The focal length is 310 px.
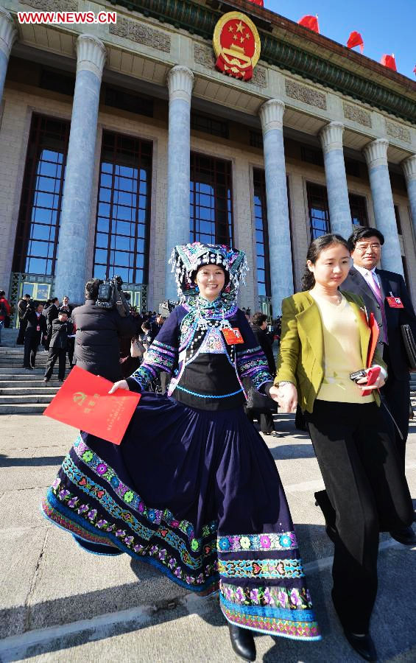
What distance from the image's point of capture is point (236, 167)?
1872cm

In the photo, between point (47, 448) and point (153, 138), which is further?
point (153, 138)

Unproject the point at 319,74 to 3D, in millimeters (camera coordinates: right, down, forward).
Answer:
(5833, -13413, 16156)

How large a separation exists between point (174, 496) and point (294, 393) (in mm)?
804

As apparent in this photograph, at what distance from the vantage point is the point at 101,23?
488 inches

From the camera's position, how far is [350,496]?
1.41m

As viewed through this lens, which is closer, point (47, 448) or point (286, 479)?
point (286, 479)

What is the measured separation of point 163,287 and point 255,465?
14978 mm

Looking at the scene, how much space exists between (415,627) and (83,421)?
5.88 ft

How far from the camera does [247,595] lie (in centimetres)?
134

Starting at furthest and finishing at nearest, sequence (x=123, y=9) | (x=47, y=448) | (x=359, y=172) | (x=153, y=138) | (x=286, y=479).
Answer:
(x=359, y=172)
(x=153, y=138)
(x=123, y=9)
(x=47, y=448)
(x=286, y=479)

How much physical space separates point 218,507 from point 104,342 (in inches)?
108

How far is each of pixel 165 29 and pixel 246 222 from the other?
9195 mm

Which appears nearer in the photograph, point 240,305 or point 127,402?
point 127,402

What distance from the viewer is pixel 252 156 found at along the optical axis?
756 inches

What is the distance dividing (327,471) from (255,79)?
1868 cm

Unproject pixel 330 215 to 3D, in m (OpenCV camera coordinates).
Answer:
(6.32, -5.96, 15.94)

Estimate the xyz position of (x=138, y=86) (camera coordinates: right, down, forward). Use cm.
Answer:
(-343, -1213, 1536)

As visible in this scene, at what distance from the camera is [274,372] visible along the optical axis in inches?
271

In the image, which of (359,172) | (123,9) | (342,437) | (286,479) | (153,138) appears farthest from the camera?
(359,172)

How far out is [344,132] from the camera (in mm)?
17172

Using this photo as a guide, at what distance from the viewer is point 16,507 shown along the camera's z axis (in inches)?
91.7

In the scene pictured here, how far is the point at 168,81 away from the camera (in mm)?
13789
